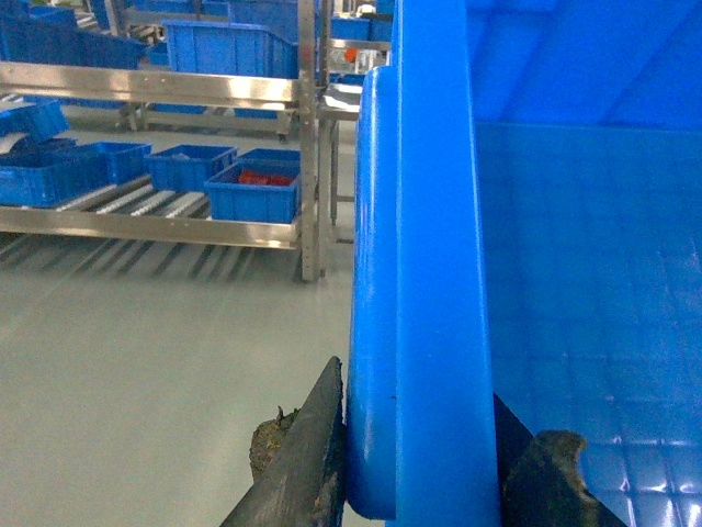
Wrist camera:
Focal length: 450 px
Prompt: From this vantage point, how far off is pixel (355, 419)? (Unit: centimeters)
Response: Pixel (355, 419) sits about 7.9 cm away.

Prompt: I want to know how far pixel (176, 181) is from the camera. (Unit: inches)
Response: Around 83.4 in.

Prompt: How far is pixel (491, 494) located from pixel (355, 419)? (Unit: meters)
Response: The distance is about 0.025 m.

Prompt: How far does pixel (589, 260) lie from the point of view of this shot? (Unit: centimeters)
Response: Pixel (589, 260) sits about 25.8 cm away.

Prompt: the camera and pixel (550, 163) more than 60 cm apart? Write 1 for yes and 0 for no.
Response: 0

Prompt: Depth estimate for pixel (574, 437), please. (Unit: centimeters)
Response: 6.8 cm from the camera.

